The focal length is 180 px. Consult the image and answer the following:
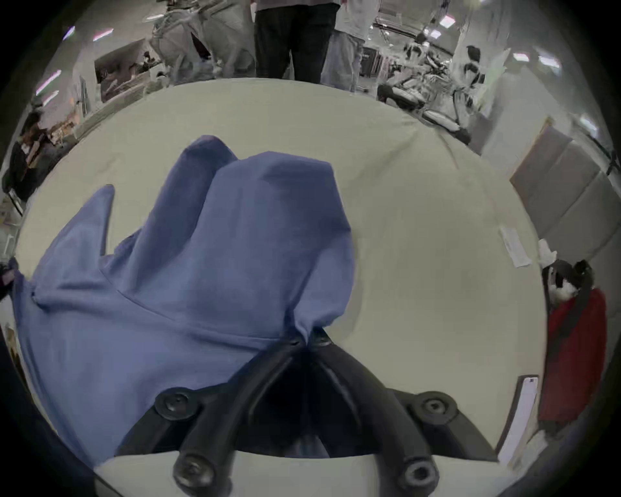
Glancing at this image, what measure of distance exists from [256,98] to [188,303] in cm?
44.7

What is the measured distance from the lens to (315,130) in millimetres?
235

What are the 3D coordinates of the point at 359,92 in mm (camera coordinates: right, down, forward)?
(918, -2941, 2556)

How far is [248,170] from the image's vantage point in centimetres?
12.3

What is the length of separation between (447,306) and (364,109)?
0.446m

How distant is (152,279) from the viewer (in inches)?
3.86

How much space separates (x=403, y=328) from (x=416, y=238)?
8.2cm

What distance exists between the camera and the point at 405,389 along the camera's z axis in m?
0.087

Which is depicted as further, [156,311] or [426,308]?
[426,308]

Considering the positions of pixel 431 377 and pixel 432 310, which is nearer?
pixel 431 377

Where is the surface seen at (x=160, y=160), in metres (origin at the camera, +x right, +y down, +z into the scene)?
(-0.201, -0.118, 0.173)

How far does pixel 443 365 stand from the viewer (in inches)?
3.72

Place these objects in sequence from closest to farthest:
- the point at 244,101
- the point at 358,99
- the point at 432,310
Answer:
the point at 432,310, the point at 244,101, the point at 358,99

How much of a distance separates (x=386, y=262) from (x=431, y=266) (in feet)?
0.150

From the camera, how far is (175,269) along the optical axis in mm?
103

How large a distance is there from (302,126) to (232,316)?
26.9cm

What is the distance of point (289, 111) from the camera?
10.83 inches

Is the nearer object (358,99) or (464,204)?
(464,204)

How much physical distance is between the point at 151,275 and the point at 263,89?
21.83 inches

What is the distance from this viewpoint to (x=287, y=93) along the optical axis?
35.7cm

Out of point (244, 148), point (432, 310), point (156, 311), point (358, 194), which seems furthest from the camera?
point (244, 148)

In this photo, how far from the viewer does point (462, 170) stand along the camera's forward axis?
10.34 inches

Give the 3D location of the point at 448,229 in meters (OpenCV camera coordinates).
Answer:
(0.150, -0.021, 0.164)
